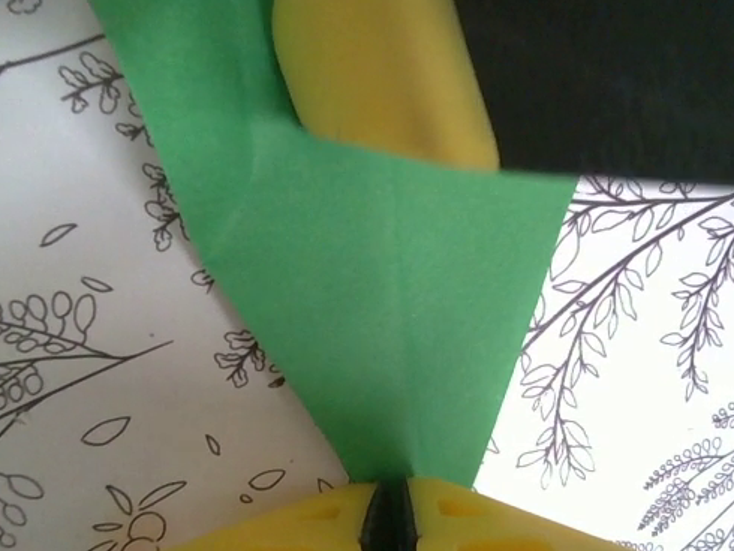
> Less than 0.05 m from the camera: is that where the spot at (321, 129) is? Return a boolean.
False
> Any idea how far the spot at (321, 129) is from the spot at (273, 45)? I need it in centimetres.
1.9 cm.
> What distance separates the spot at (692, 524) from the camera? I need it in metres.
0.109 m.
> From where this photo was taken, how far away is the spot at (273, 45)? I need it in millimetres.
80 mm.
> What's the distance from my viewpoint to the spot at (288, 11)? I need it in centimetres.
6.5 cm.
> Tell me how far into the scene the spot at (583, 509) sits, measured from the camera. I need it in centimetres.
10.2 cm.
